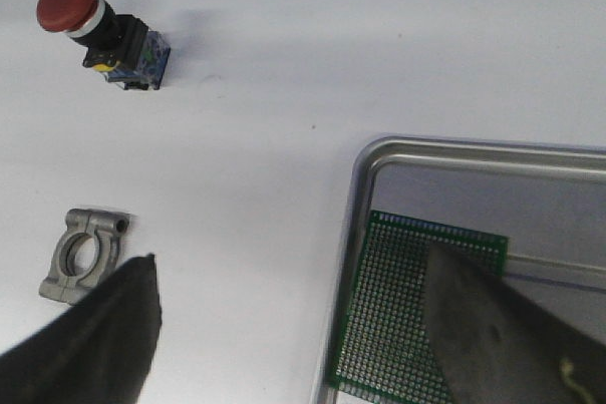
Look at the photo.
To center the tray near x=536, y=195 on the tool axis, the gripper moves 4 inches right and 1 inch down.
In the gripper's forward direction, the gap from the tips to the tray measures 4 inches.
